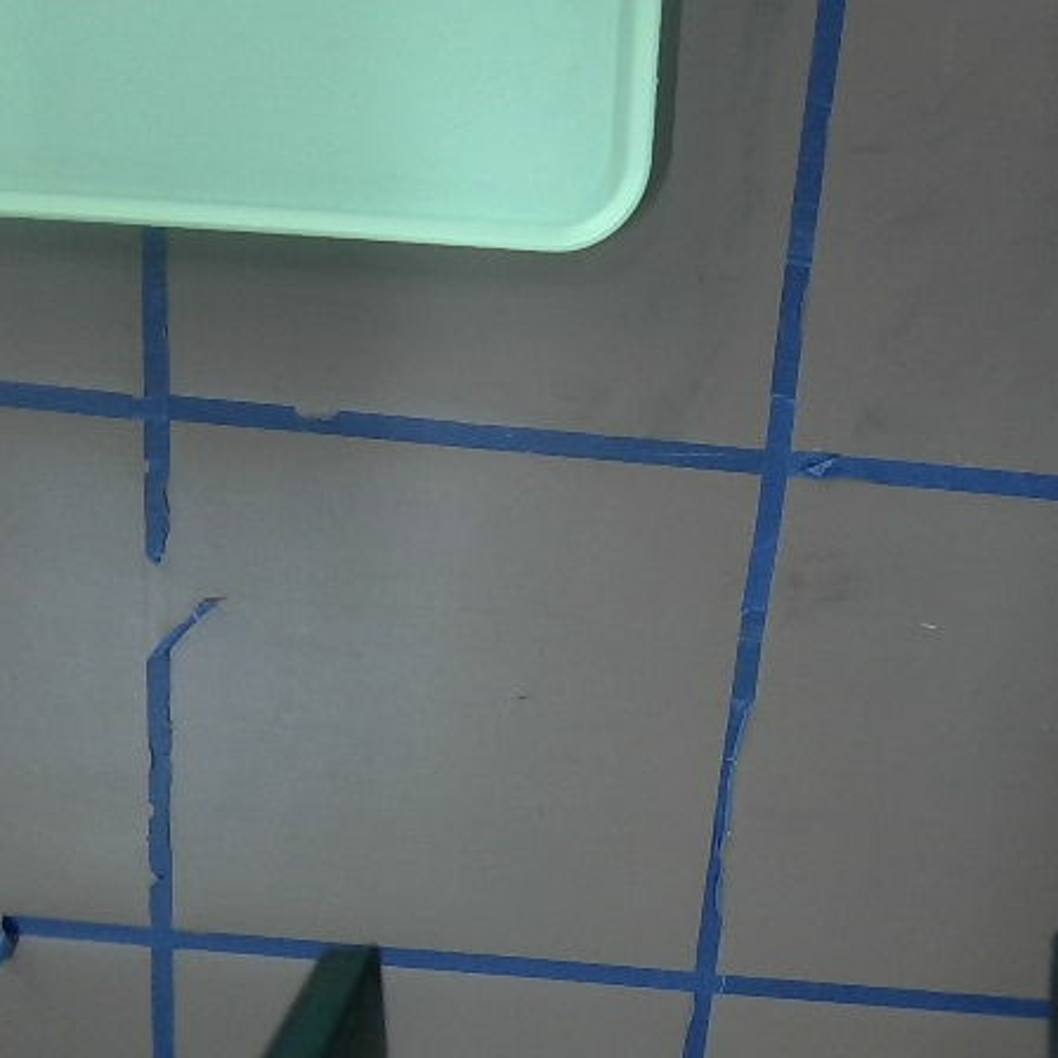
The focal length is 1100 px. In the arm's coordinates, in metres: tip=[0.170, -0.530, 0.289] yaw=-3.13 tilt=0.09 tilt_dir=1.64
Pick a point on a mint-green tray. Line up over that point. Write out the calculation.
Mint-green tray: at (383, 119)
Spot straight below the gripper: (658, 575)
Error right in the image ~ -0.097 m
Error up in the image ~ 0.174 m
Image right, in the arm's axes = (cos(yaw), sin(yaw)) = (cos(-3.13), sin(-3.13)) = (-1.000, -0.012)
Image up, in the arm's axes = (-sin(yaw), cos(yaw)) = (0.012, -1.000)
Move = error right * image right + error up * image up = -0.097 * (-1.000, -0.012) + 0.174 * (0.012, -1.000) = (0.099, -0.173) m
Goal = tip + move = (0.170, -0.530) + (0.099, -0.173) = (0.269, -0.703) m
Distance to move = sqrt(0.099**2 + (-0.173)**2) = 0.199 m
Lined up to begin with (within 0.02 m)? 0.199 >= 0.02, so no
